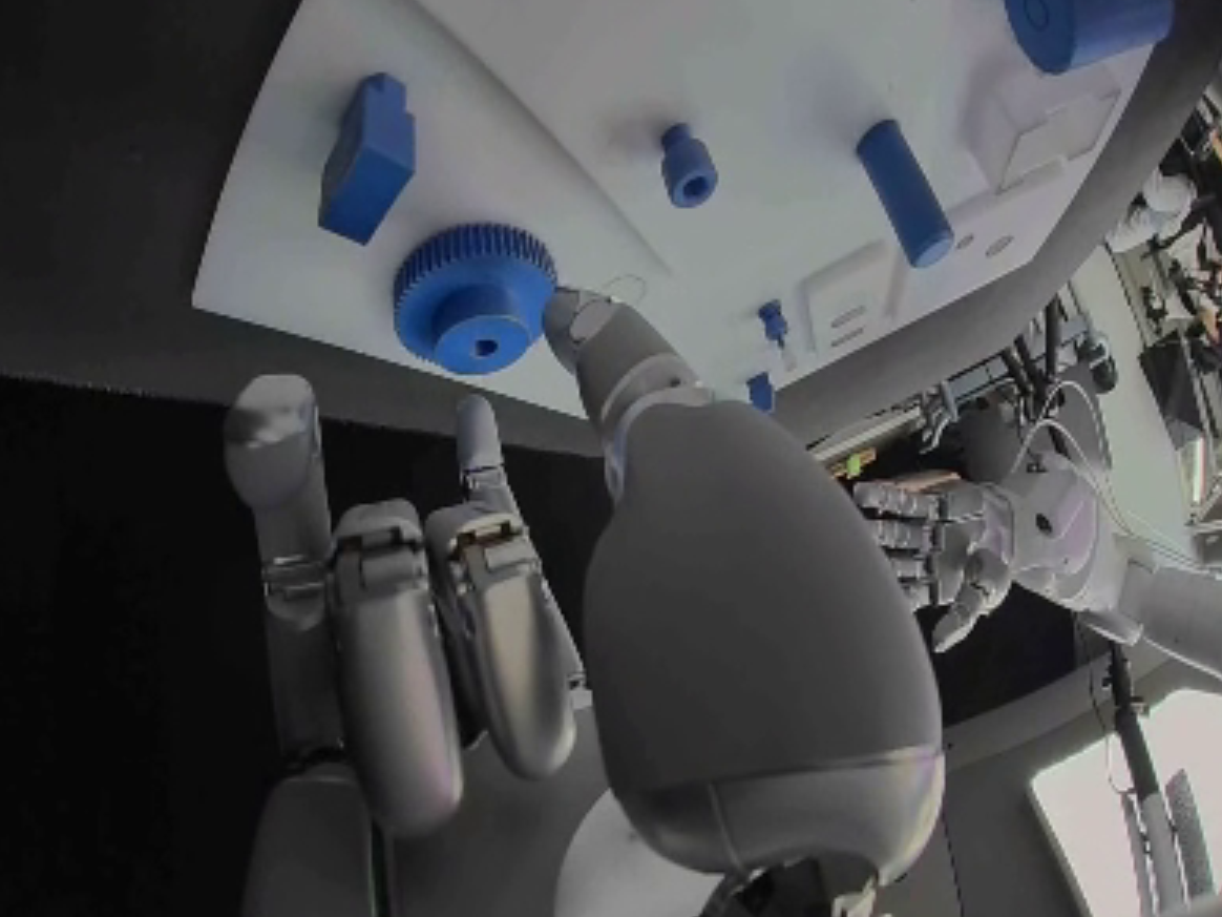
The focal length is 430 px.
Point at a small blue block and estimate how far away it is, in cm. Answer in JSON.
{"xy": [370, 162], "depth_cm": 6.8}
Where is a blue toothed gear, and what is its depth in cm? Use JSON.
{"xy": [467, 300], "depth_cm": 12.8}
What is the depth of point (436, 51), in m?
0.074
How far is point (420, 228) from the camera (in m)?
0.116
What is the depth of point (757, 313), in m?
0.227
